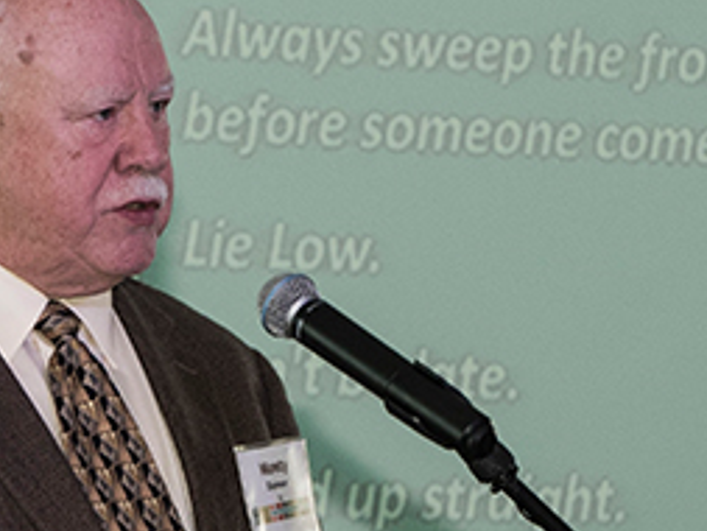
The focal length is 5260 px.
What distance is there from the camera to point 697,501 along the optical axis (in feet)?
26.1

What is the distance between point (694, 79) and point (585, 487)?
686mm

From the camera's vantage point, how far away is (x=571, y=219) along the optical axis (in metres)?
7.95

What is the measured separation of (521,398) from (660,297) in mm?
304

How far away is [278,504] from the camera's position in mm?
5878

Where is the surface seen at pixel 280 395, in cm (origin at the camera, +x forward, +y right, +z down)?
(645, -9, 16)

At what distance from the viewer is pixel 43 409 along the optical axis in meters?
5.77

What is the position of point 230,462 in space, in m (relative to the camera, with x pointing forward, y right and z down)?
(5.98, -0.14, 0.22)

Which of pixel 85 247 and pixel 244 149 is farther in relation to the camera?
pixel 244 149

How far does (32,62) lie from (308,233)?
184 cm

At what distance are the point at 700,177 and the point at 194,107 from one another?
91 centimetres

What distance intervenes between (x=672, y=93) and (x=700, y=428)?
0.52 m

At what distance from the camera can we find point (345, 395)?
304 inches

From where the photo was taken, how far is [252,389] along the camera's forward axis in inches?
248

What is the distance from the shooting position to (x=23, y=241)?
5.88m

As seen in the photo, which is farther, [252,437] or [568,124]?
[568,124]

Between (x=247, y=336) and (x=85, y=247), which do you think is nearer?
(x=85, y=247)

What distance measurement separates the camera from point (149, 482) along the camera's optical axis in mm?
5725

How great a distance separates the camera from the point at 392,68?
25.5 feet

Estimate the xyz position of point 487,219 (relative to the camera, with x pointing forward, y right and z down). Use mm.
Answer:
(7872, 200, -69)

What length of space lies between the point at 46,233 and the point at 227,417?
1.43 feet
